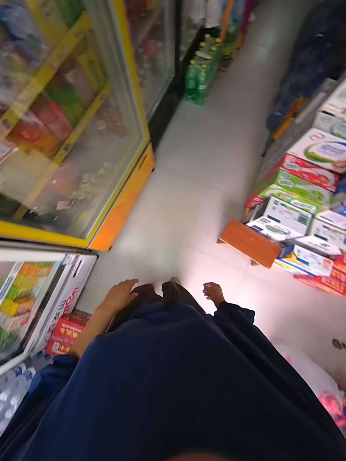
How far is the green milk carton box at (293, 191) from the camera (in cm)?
108.5
